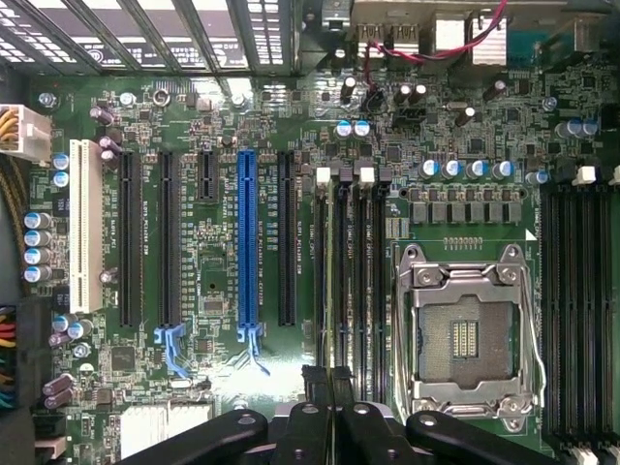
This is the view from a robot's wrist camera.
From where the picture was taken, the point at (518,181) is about 20.8 cm away.
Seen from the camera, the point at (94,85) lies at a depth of 20.0 cm.
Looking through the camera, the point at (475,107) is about 20.8 cm away.
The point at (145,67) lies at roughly 19.5 cm from the camera.
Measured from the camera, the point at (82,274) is 18.6 cm away.
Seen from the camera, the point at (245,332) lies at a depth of 19.3 cm.
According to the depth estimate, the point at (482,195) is 20.8 cm from the camera.
